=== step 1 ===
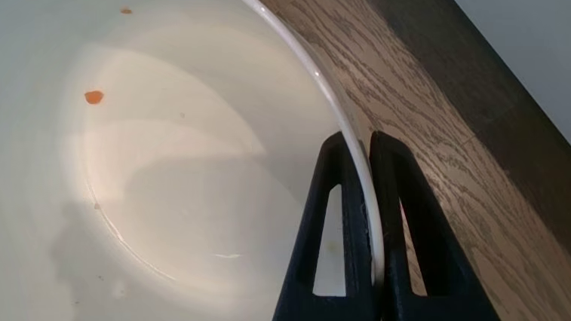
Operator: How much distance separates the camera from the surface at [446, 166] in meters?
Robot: 0.659m
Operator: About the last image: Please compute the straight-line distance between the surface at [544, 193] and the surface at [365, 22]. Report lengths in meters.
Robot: 0.346m
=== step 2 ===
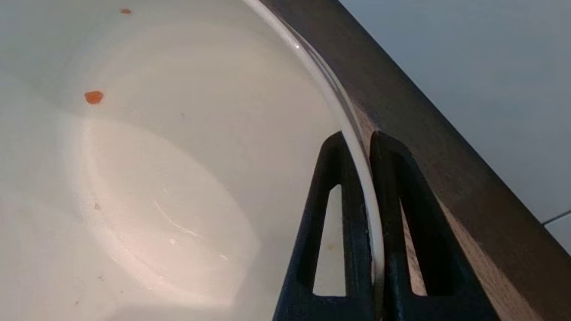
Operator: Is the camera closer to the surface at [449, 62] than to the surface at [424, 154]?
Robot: yes
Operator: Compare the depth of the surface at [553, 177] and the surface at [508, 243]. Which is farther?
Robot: the surface at [508, 243]
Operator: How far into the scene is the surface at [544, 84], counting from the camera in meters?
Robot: 0.461m
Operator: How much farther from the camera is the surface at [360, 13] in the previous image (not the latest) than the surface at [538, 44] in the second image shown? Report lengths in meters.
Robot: 0.255m
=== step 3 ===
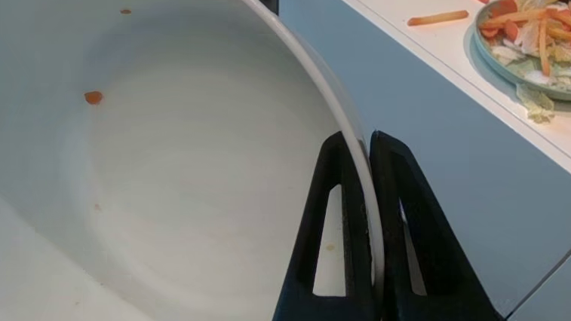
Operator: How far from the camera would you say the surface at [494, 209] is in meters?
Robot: 0.599m
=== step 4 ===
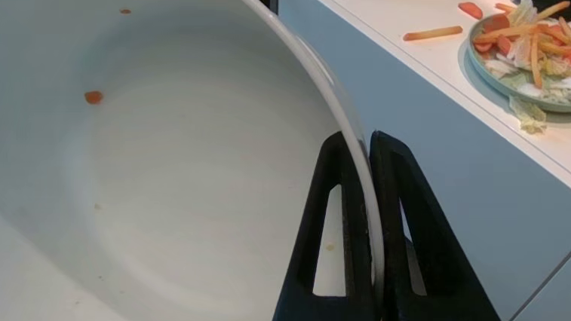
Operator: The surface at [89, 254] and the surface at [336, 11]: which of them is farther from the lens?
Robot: the surface at [336, 11]
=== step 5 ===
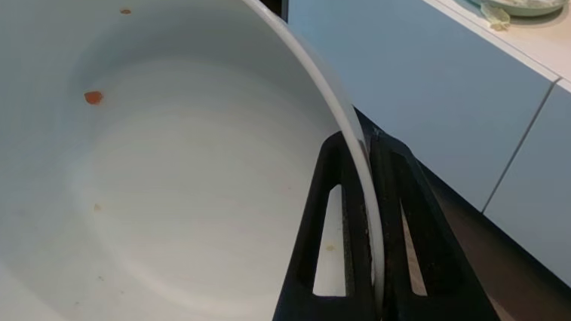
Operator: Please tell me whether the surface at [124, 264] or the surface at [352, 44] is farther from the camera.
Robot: the surface at [352, 44]
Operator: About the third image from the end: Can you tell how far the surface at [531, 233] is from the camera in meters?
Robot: 0.563m
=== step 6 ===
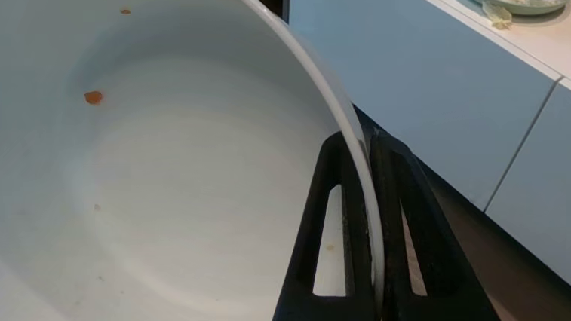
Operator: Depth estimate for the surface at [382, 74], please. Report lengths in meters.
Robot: 0.893m
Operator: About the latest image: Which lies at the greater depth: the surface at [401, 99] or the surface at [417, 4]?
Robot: the surface at [401, 99]
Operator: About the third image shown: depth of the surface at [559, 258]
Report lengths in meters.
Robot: 0.545m
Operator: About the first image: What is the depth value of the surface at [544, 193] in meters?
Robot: 0.644m
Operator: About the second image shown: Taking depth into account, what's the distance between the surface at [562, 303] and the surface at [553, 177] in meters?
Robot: 0.264m
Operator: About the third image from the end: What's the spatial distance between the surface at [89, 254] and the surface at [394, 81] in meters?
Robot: 0.541m
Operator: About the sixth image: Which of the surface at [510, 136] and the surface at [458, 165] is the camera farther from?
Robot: the surface at [458, 165]
